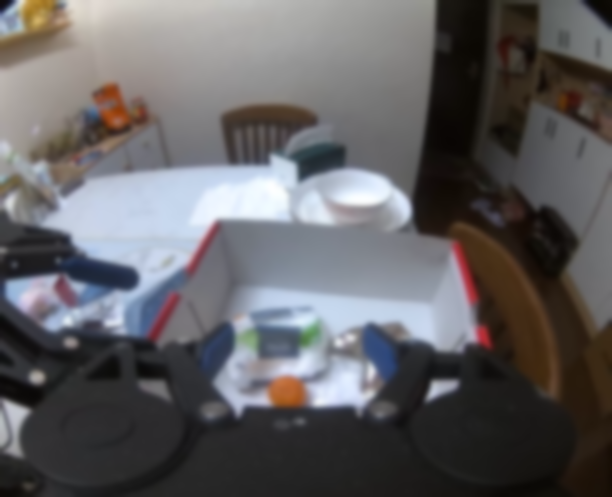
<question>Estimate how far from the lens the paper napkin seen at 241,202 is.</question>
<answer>0.540 metres</answer>
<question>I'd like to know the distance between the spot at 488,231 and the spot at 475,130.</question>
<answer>1.436 metres</answer>
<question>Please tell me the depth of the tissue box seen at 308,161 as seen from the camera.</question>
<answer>0.527 metres</answer>
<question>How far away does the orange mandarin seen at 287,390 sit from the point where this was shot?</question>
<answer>0.248 metres</answer>
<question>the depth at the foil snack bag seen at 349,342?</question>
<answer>0.282 metres</answer>
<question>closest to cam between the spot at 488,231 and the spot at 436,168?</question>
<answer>The spot at 488,231</answer>
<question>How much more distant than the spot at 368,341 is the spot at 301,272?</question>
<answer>0.221 metres</answer>
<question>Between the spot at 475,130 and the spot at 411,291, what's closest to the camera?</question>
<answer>The spot at 411,291</answer>
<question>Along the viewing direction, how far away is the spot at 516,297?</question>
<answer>0.340 metres</answer>
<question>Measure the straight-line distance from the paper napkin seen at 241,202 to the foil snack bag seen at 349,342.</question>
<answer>0.364 metres</answer>
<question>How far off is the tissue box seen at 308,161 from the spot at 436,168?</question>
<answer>2.325 metres</answer>
